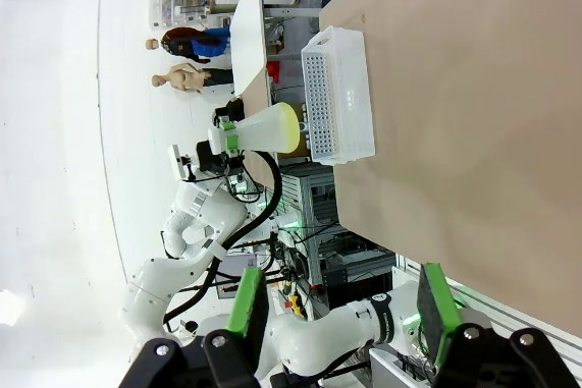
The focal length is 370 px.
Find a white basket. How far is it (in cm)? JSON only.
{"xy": [329, 98], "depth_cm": 92.8}
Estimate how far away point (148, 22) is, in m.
3.432
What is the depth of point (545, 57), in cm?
35.3
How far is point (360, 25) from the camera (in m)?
0.742
